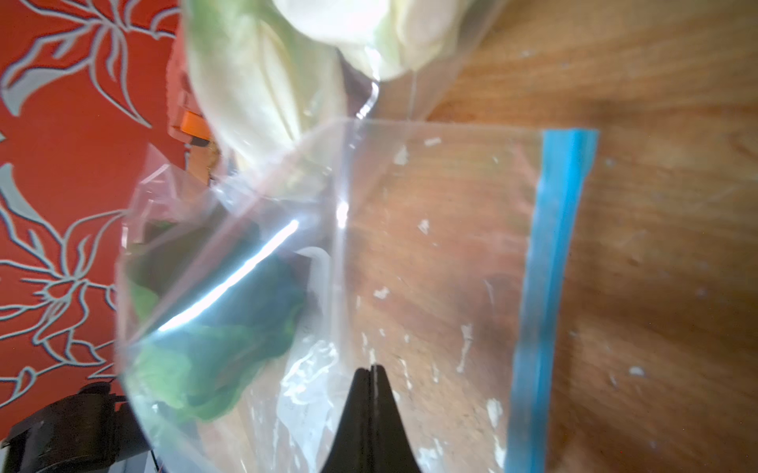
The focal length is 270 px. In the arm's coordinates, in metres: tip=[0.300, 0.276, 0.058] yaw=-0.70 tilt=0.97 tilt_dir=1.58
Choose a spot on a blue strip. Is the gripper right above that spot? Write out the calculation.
Blue strip: at (549, 267)
Spot straight below the gripper: (437, 359)
Gap right in the image ~ 0.050 m
Gap up in the image ~ 0.038 m
Image right, in the arm's axes = (cos(yaw), sin(yaw)) = (cos(-0.70), sin(-0.70)) = (0.765, -0.644)
Image up, in the arm's axes = (-sin(yaw), cos(yaw)) = (0.644, 0.765)
Move = gap right * image right + gap up * image up = 0.050 * (0.765, -0.644) + 0.038 * (0.644, 0.765) = (0.063, -0.003) m
New position = tip + move = (0.300, 0.276) + (0.063, -0.003) = (0.363, 0.273) m
Length of the move = sqrt(0.063**2 + (-0.003)**2) = 0.063 m
Lined up (within 0.02 m)? 0.063 >= 0.02, so no
